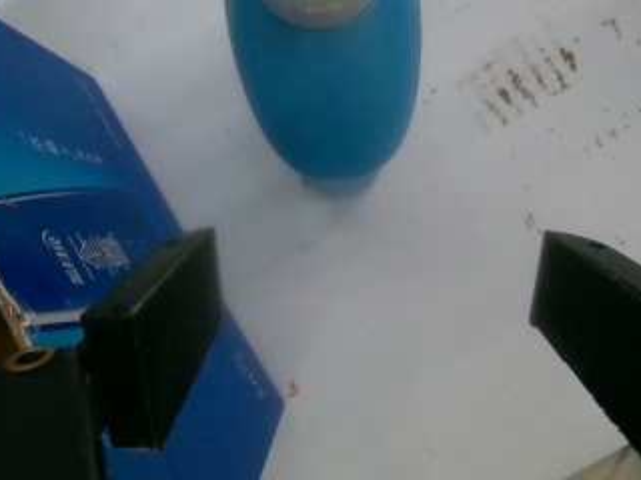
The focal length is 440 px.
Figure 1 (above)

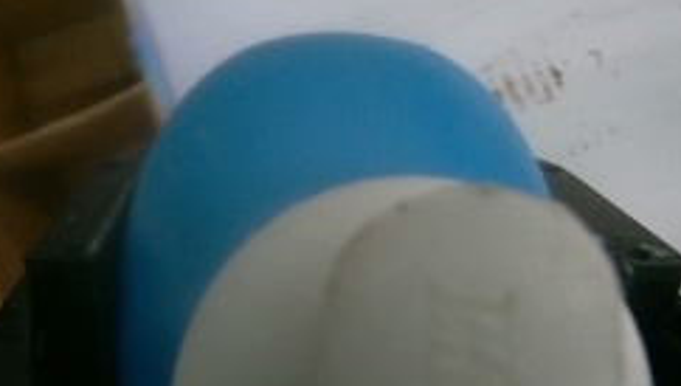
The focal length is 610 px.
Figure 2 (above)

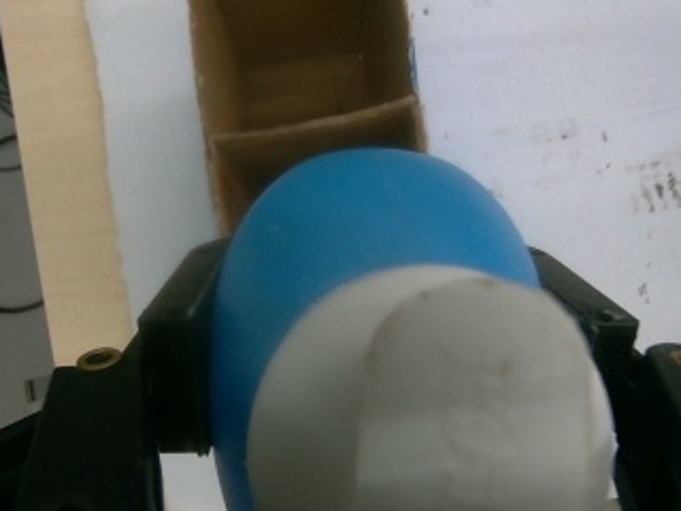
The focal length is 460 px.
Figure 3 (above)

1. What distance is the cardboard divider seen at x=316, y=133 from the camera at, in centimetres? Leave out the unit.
22.0
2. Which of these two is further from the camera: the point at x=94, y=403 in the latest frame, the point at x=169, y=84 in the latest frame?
point at x=169, y=84 in the latest frame
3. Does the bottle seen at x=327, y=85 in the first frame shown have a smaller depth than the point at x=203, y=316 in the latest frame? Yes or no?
No.
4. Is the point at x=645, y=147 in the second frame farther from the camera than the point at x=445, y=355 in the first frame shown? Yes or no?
Yes.
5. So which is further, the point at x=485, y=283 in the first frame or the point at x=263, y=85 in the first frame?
point at x=485, y=283 in the first frame
